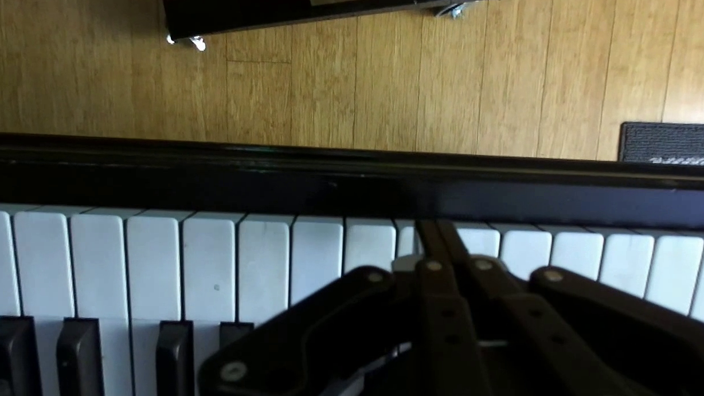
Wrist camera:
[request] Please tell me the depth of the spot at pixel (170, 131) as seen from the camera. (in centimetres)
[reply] Close to 91.2 centimetres.
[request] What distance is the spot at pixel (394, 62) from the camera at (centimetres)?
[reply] 90.3 centimetres from the camera.
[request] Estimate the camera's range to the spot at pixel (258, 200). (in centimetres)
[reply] I'd estimate 19.8 centimetres.
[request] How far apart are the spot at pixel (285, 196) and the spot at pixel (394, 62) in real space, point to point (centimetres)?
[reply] I get 77.2 centimetres.
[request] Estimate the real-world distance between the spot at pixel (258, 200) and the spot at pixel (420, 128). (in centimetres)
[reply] I'd say 76.9 centimetres.
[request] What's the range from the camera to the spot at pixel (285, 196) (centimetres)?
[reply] Depth: 19.8 centimetres.
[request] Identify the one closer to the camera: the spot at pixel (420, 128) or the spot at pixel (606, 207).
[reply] Closer: the spot at pixel (606, 207)
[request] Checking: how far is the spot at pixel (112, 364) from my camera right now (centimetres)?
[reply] Estimated at 19.3 centimetres.
